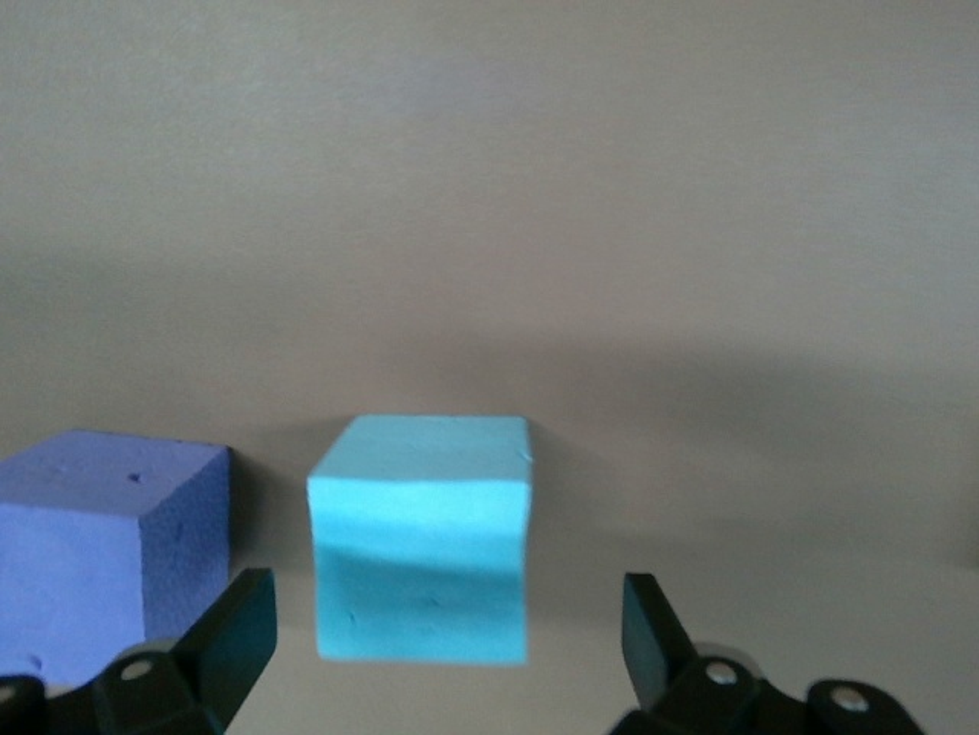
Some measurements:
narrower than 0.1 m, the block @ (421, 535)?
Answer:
yes
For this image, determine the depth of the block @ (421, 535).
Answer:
165 mm
